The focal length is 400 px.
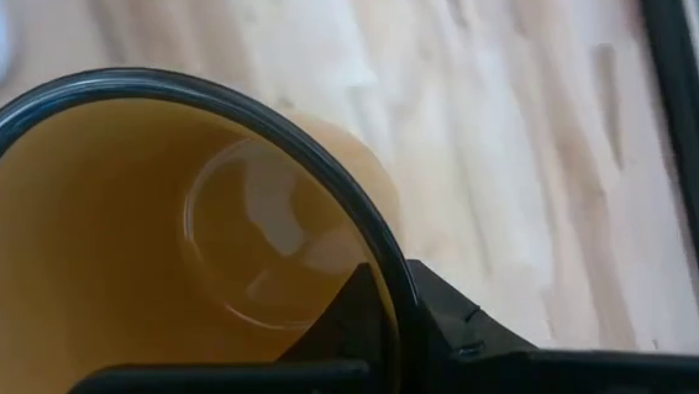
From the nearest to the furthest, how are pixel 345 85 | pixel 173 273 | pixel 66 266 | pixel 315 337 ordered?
pixel 315 337 → pixel 66 266 → pixel 173 273 → pixel 345 85

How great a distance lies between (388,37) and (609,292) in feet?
0.94

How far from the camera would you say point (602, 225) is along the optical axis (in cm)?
34.3

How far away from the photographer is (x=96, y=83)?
88mm

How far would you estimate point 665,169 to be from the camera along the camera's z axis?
13.54 inches

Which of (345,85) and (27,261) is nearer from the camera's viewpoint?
(27,261)

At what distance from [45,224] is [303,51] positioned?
251 millimetres

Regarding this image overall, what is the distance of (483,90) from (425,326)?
30.3 cm

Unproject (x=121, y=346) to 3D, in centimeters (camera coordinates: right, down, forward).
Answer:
(-7.7, 5.1, 13.2)

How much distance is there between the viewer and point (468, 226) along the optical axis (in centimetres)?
33.8

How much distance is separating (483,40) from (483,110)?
5.8 cm

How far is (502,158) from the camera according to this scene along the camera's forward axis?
1.108 feet

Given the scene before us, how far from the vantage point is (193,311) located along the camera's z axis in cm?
15.3

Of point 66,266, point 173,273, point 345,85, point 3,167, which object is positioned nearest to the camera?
point 3,167

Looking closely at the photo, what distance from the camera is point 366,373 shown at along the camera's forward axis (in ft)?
0.12

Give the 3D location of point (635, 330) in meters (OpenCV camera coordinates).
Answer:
(0.250, 0.117, 0.347)

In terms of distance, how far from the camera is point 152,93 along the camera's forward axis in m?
0.09

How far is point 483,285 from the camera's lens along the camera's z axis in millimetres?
340

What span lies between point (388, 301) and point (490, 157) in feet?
0.92

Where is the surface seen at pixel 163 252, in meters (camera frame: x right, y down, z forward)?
(-0.072, 0.022, 0.153)

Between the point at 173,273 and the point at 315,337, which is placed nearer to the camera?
the point at 315,337

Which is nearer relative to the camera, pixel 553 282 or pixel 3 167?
pixel 3 167

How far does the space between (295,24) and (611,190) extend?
0.30 meters
